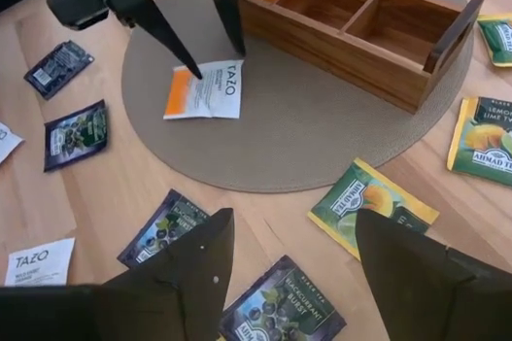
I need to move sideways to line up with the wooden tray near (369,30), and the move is 8.5 cm to the right.
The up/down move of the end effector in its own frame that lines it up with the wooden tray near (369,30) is 7.4 cm up.
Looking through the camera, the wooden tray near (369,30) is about 30.3 cm away.
